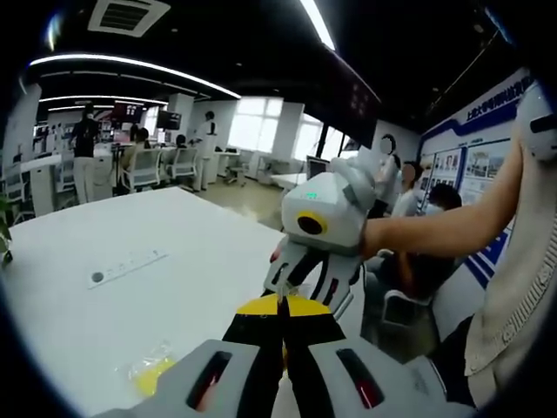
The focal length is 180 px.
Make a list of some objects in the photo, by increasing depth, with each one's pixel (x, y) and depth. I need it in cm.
computer monitor: [315, 166], 87.6 cm
white office chair: [143, 172], 197.2 cm
white desk: [288, 182], 215.7 cm
computer monitor: [170, 121], 274.6 cm
white office chair: [184, 164], 280.0 cm
white desk: [218, 162], 442.1 cm
white office chair: [238, 167], 465.2 cm

